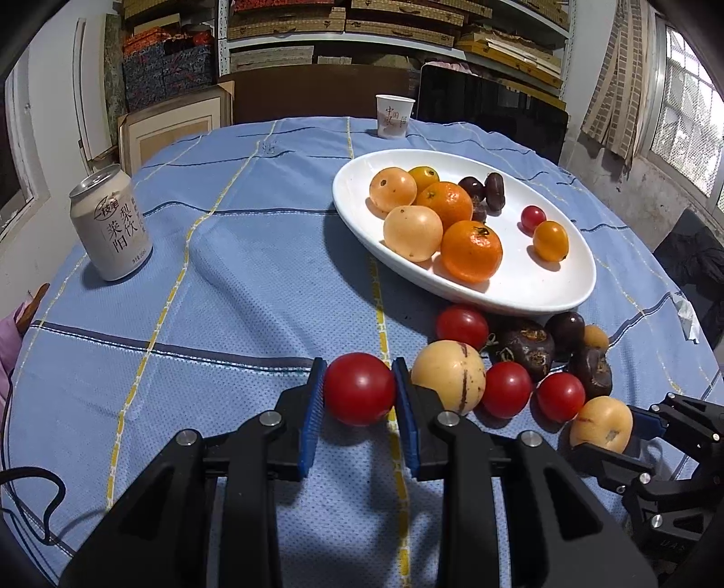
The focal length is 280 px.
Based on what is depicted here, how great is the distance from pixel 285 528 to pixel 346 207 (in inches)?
7.93

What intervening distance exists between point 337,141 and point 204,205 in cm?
26.9

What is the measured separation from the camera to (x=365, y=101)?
1071 millimetres

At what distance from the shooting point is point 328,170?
0.327m

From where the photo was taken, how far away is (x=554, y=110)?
1.030 metres

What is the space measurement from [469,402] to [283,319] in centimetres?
11.1

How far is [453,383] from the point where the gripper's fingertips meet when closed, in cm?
4.6

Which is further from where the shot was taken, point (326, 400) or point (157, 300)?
point (157, 300)

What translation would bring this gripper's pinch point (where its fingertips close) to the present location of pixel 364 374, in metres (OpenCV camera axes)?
(0.003, -0.006, -0.027)

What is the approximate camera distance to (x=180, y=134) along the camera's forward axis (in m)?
0.930

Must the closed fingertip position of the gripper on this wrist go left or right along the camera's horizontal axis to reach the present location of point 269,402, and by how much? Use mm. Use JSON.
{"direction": "left", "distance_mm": 45}

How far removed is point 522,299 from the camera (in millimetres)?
183

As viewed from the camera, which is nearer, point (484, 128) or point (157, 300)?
point (157, 300)

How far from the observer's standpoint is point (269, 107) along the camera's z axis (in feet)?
3.331

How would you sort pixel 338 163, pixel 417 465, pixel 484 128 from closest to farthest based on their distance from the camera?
pixel 417 465 → pixel 338 163 → pixel 484 128

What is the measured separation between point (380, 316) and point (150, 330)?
15.9cm

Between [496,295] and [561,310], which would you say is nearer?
[561,310]

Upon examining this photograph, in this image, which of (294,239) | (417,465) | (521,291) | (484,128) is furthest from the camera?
(484,128)

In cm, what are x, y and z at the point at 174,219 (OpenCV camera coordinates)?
(-18.3, -7.9, 22.7)

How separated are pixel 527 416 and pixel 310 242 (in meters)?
0.201

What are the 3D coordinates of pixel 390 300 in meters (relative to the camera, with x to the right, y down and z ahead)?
(0.022, 0.001, 0.186)

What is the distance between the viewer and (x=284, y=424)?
0.077 m

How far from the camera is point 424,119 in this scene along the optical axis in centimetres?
110.1

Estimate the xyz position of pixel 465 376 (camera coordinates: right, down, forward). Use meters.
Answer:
(0.049, 0.035, 0.116)

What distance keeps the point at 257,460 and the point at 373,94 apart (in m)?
1.412

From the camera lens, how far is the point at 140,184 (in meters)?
0.284

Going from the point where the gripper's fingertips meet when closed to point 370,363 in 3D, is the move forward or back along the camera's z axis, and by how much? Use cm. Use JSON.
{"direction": "back", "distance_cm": 2.2}
